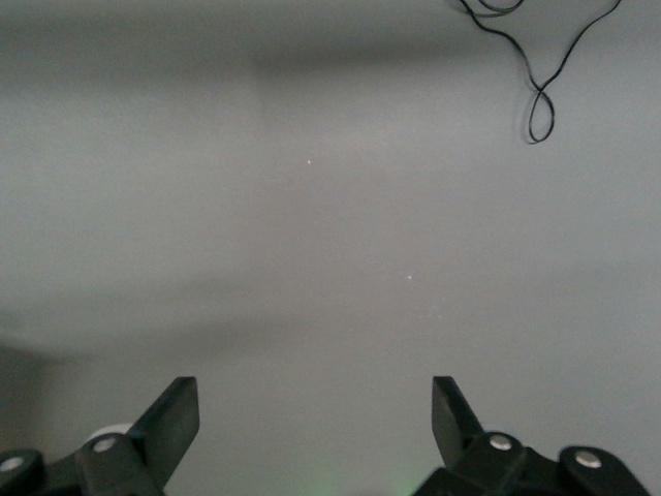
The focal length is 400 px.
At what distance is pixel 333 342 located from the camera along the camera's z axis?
0.643m

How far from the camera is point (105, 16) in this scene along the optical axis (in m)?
0.523

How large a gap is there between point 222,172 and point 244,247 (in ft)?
0.375

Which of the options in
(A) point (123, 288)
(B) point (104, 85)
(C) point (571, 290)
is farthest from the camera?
(C) point (571, 290)

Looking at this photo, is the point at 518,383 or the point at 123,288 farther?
the point at 518,383

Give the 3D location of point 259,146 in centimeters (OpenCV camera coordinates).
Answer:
(-10.5, -14.8, 57.1)

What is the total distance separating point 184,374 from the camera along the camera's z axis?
63.7 cm

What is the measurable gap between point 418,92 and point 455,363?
434mm

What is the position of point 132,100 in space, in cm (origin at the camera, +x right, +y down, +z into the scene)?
(-27.6, -20.5, 54.6)

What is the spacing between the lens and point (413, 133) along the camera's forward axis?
0.582 metres

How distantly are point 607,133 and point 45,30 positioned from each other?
0.806 m

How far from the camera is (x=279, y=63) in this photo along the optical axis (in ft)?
1.803

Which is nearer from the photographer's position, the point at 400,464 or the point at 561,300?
the point at 561,300

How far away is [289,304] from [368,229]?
0.550 feet

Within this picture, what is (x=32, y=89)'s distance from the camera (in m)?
0.535

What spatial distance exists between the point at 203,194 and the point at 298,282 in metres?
0.192

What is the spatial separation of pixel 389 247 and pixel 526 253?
22.1 centimetres

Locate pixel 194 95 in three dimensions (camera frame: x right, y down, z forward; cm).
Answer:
(-19.2, -21.3, 55.0)

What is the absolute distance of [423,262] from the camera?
625mm

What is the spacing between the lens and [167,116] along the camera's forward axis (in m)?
0.554

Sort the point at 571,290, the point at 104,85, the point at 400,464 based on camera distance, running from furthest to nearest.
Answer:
the point at 400,464
the point at 571,290
the point at 104,85

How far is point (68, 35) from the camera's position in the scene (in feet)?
1.720
